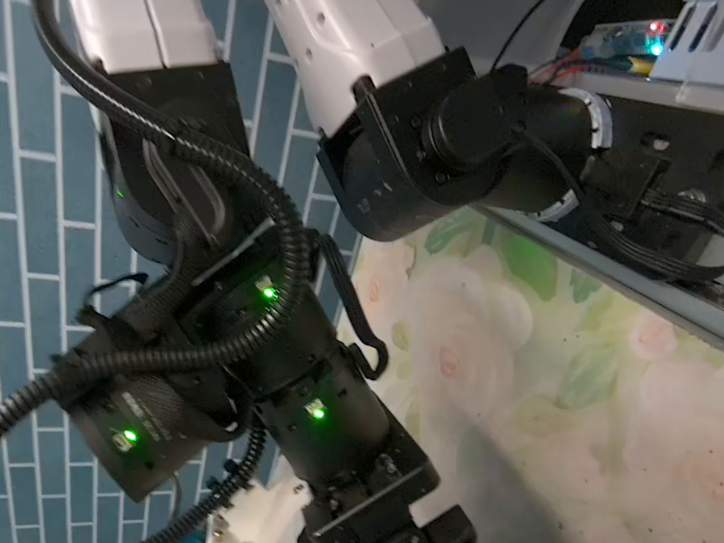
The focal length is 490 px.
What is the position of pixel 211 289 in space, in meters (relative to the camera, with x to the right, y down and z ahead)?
(-0.067, 0.008, 0.212)

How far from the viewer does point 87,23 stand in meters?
0.21

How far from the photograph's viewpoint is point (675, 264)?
0.929 ft

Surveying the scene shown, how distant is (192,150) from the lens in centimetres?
20.4

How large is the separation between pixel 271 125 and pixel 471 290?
28.6 cm

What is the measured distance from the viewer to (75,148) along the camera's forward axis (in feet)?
1.58

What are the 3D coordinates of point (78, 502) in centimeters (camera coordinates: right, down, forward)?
(-43.0, 32.7, 64.4)

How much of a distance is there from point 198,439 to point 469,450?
26.4 centimetres

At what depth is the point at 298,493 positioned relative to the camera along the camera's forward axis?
23.1 centimetres

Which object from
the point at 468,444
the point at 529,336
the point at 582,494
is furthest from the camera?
the point at 468,444

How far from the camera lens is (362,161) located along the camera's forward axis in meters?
0.29

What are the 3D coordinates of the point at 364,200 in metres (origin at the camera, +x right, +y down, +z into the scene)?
(-0.001, -0.035, 0.297)

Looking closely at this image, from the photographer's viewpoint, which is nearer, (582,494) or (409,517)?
(409,517)

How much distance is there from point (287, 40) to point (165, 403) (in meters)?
0.21

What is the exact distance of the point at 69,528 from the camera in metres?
0.66

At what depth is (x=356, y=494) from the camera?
21.3 cm

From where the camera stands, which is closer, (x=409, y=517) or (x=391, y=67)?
(x=409, y=517)

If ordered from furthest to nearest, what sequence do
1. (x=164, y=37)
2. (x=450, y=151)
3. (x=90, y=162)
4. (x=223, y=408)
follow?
(x=90, y=162) → (x=450, y=151) → (x=164, y=37) → (x=223, y=408)

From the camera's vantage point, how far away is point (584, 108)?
1.074 feet

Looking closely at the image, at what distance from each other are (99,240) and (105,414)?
0.41m

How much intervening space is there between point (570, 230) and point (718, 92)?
8.5 centimetres

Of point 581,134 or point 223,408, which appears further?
point 581,134

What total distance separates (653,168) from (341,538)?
23.4cm
